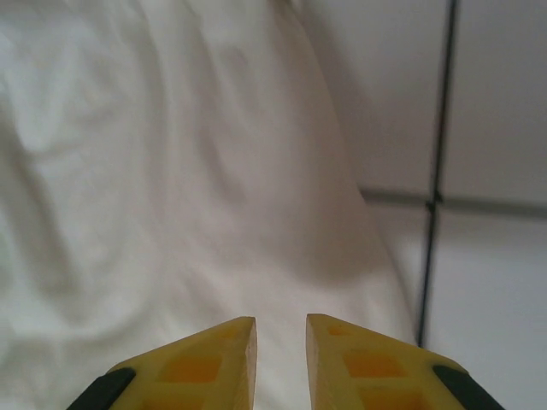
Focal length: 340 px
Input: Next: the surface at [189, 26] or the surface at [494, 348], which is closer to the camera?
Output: surface at [494, 348]
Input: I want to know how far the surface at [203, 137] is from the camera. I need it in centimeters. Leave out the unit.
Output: 17.3
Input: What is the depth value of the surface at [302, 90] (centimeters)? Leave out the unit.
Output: 16.3
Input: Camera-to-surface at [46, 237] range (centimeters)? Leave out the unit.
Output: 19.0
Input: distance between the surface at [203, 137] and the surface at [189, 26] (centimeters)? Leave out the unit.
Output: 6.3
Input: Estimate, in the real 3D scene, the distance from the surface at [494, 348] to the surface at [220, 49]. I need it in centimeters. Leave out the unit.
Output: 18.7
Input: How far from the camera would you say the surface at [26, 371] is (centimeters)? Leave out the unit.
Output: 18.5
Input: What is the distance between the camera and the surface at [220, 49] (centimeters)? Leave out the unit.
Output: 17.5
